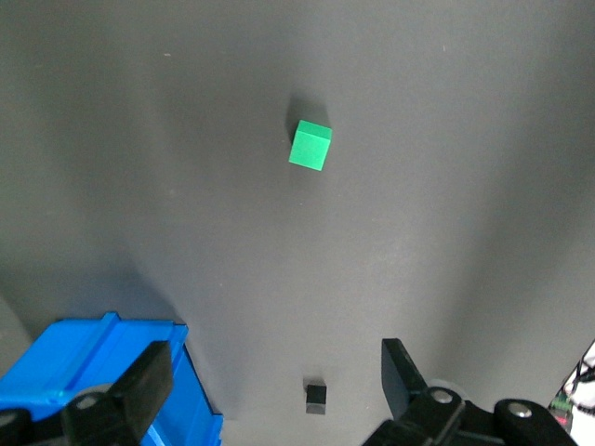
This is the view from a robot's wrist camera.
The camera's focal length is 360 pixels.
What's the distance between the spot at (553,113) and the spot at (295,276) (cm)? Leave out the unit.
34.7

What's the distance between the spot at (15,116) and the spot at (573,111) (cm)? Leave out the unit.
59.6

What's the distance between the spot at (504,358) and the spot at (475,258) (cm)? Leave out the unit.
21.0

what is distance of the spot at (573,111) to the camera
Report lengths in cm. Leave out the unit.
34.4

